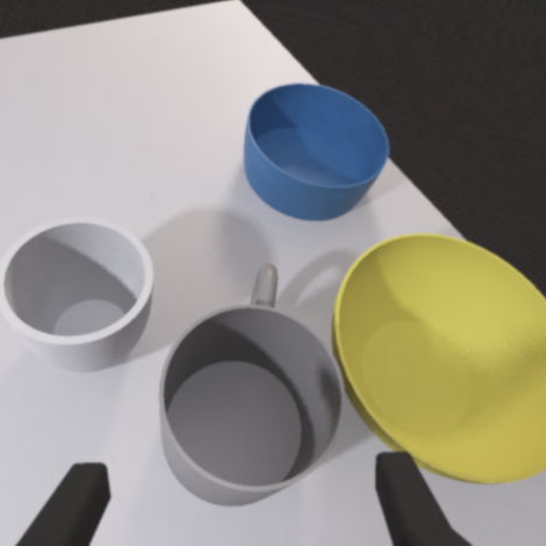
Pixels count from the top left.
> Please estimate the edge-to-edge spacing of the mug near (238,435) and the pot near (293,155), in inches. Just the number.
2.8
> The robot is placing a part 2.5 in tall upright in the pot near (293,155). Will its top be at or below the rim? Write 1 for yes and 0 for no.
0
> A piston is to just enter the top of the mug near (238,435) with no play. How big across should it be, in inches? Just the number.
3.1
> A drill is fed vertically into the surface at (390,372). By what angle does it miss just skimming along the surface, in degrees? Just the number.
90
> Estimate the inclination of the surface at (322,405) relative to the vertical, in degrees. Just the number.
1
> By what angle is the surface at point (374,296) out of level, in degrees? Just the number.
49
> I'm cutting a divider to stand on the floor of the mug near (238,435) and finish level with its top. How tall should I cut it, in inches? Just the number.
2.6
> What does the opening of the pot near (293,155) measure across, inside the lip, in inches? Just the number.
4.1
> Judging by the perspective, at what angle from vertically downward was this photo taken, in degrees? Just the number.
33
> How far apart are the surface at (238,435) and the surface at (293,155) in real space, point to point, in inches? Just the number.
8.8
